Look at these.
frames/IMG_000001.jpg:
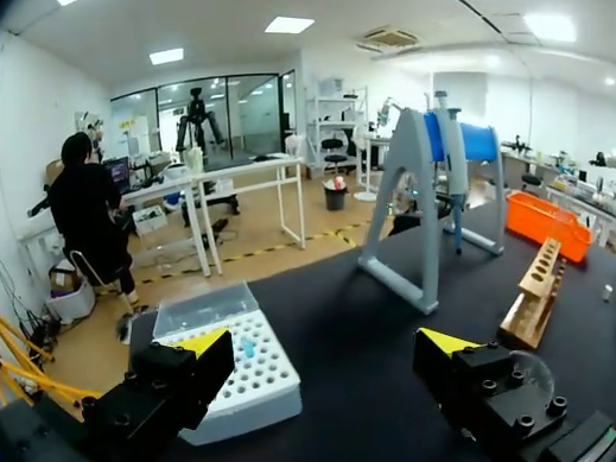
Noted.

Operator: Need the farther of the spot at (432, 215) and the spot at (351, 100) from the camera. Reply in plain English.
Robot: That's the spot at (351, 100).
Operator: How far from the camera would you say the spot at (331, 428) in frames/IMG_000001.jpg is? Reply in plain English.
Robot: Close to 185 mm.
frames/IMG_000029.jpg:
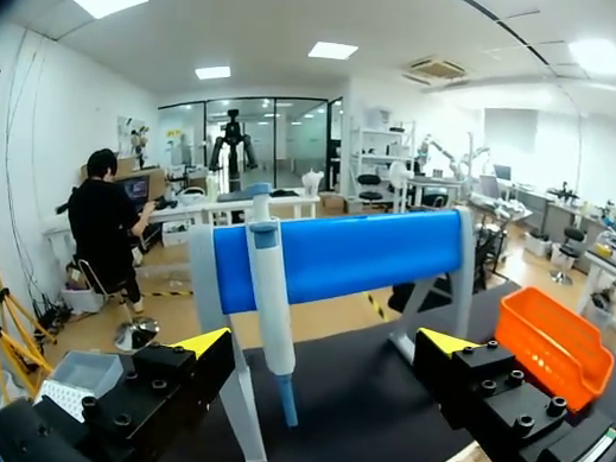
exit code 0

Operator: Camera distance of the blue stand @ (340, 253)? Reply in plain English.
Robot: Somewhere near 215 mm.
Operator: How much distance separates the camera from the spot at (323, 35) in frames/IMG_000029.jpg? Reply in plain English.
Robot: Around 2495 mm.
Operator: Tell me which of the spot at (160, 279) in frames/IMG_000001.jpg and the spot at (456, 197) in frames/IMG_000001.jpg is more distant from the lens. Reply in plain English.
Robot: Probably the spot at (160, 279) in frames/IMG_000001.jpg.
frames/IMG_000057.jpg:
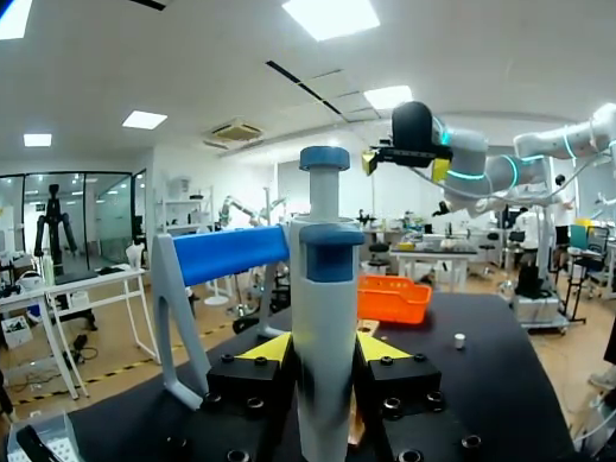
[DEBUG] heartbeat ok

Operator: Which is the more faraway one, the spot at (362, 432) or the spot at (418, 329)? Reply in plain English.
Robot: Probably the spot at (418, 329).
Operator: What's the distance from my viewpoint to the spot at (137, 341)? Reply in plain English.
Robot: 1674 mm or so.
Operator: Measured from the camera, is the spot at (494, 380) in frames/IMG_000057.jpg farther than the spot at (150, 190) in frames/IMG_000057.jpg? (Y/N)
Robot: N
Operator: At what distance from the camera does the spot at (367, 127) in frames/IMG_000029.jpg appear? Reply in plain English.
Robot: It's about 4320 mm away.
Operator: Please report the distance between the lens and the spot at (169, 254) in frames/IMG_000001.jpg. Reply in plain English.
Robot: The camera is 2116 mm from the spot at (169, 254) in frames/IMG_000001.jpg.
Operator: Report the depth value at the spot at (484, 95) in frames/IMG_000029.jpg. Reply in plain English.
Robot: The camera is 3513 mm from the spot at (484, 95) in frames/IMG_000029.jpg.
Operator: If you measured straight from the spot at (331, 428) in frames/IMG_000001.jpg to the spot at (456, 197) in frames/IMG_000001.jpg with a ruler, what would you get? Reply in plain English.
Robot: The distance is about 314 mm.
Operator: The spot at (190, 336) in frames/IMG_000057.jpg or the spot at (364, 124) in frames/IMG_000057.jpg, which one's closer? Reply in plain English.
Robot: Going with the spot at (190, 336) in frames/IMG_000057.jpg.
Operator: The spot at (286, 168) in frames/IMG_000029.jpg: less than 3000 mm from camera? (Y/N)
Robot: N
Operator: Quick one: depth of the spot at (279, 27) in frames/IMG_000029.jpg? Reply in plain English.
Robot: Depth: 2284 mm.
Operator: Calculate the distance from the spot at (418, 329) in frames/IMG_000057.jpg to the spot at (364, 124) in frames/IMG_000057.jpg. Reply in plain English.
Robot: It comes to 3928 mm.
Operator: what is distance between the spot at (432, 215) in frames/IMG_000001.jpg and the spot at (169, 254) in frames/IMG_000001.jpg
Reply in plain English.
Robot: approx 2356 mm
